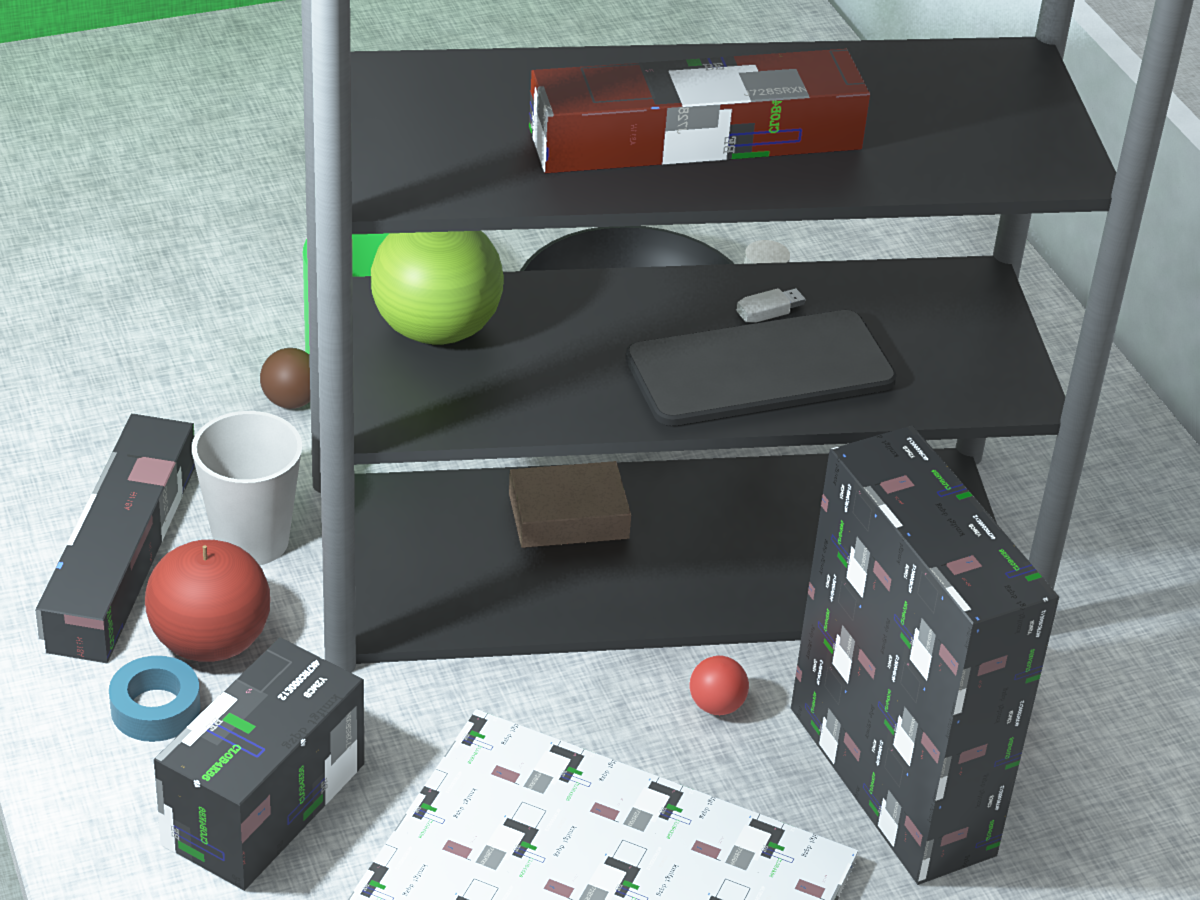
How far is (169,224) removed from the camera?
1.958 m

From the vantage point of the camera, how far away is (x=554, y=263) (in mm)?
1891

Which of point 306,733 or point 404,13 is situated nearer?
point 306,733

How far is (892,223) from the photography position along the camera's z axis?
2.011m

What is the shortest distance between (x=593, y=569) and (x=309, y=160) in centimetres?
32.9

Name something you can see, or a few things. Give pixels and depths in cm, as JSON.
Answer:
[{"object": "ball", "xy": [287, 378], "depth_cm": 177.6}]

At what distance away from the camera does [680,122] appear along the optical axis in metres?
1.439

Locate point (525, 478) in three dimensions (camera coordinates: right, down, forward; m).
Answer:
(-0.049, 0.019, 1.717)

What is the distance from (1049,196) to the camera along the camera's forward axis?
4.770 ft

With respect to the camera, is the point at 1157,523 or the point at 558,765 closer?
the point at 558,765

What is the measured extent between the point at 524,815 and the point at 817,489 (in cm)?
35.8

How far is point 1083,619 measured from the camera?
169.0 cm

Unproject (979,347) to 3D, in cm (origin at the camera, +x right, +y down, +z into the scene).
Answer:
(23.7, -6.4, 161.7)

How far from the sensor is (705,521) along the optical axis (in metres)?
1.728

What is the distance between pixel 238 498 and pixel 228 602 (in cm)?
8.6

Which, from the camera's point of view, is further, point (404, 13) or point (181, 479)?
point (404, 13)

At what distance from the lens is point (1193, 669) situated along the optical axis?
1661mm

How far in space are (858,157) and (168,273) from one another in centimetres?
64.1
